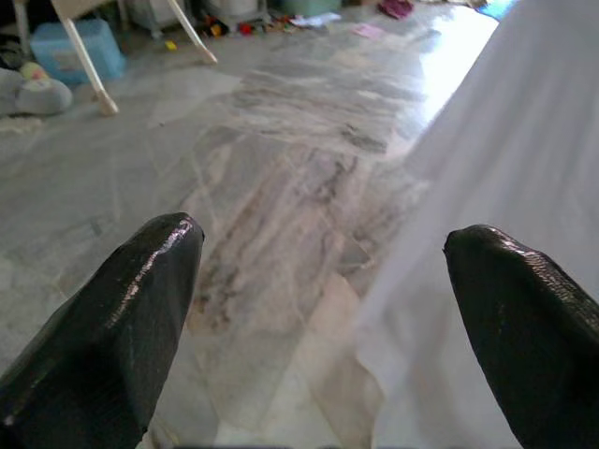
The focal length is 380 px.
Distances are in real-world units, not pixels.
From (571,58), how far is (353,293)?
2.333 feet

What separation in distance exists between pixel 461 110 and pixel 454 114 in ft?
0.04

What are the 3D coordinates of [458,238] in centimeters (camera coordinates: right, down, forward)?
(4.0, 0.4, 9.6)

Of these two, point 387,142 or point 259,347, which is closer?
point 259,347

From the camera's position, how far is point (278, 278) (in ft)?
3.12

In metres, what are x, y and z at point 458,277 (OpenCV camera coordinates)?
(0.040, 0.015, 0.097)

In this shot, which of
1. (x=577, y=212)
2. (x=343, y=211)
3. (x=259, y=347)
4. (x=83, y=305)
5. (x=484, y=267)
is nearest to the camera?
(x=83, y=305)

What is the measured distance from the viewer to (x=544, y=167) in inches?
12.03

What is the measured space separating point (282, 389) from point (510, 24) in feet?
2.38

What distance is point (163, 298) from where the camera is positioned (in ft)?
0.24

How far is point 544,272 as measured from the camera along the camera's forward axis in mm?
71

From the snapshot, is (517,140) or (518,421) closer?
(518,421)

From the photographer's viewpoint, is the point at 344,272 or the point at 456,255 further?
the point at 344,272

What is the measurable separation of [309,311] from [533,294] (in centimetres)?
84.8

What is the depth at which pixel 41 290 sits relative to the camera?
0.93 metres

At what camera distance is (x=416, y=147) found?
49.5 centimetres

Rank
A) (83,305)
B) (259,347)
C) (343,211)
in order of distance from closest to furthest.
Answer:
(83,305), (259,347), (343,211)

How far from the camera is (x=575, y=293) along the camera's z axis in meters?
0.07

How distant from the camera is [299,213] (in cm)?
109.4

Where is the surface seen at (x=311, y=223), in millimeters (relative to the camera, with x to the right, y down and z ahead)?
(28, 7, 1070)

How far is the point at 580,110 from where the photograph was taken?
274 mm

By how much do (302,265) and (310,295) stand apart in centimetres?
8.8

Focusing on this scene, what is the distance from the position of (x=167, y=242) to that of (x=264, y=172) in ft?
3.76
